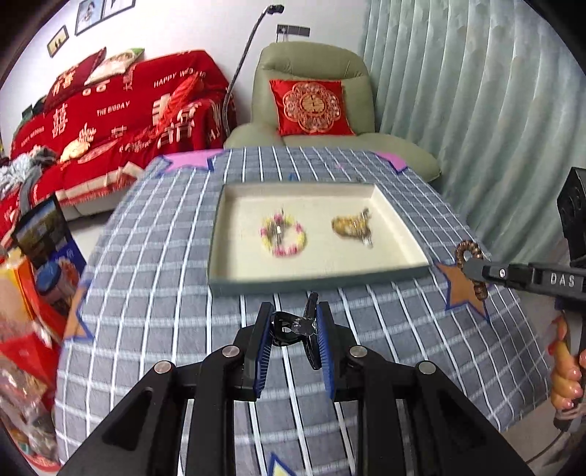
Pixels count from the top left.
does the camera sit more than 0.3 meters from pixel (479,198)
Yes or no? yes
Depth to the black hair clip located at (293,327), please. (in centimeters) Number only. 12.1
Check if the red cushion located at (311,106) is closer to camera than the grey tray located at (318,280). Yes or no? no
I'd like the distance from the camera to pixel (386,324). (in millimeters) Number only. 243
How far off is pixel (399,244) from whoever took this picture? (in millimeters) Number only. 342
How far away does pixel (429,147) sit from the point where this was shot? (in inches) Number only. 38.0
